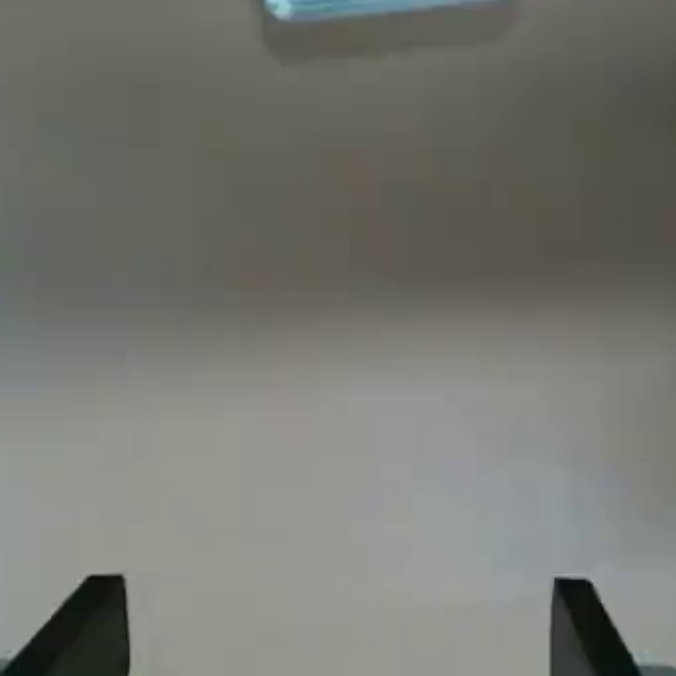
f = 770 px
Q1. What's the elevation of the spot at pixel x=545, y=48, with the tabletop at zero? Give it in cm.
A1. 0.0 cm

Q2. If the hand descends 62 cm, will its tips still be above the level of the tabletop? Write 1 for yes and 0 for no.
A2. 0

